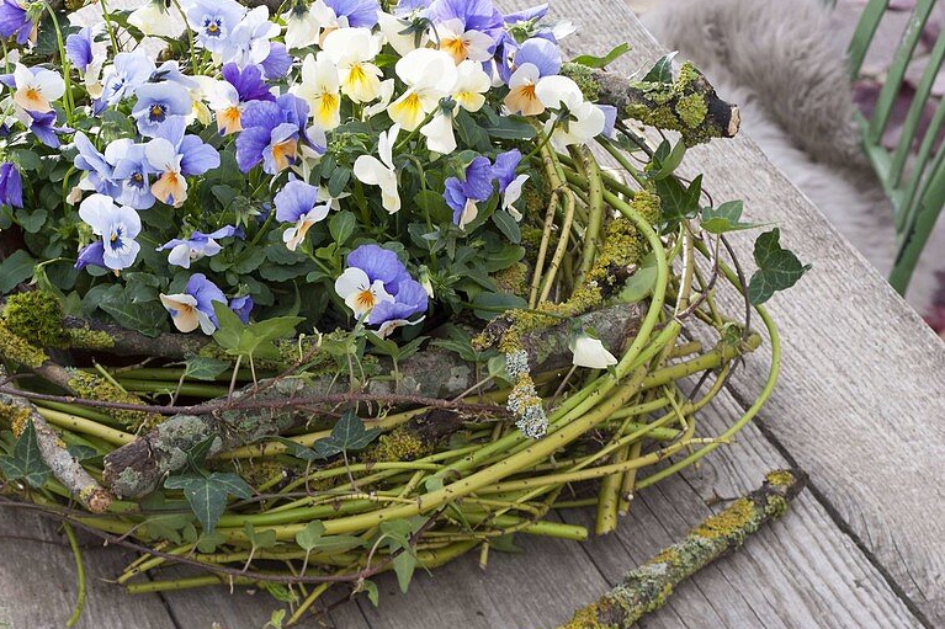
what is distance of the lichen-covered branch at (x=311, y=390) to the camera
No need to be exact. The distance from the camera to the lichen-covered branch at (x=311, y=390) comes out to 955 mm.
How much distance separates the camera from the wreath of twigs at (x=385, y=414)? No need to be exact. The camera sees the wreath of twigs at (x=385, y=414) at a depth of 963 mm.
I'm wondering how far the wreath of twigs at (x=385, y=414) is from the lichen-covered branch at (x=311, y=390). No need to be exact. The estimated distance from the wreath of twigs at (x=385, y=414) to the lichen-covered branch at (x=311, y=390) is 37 mm.
how far the surface at (x=766, y=521) from the surface at (x=136, y=447)
No need to be exact. The direct distance between the surface at (x=766, y=521) and the surface at (x=136, y=447) works out to 344 mm.
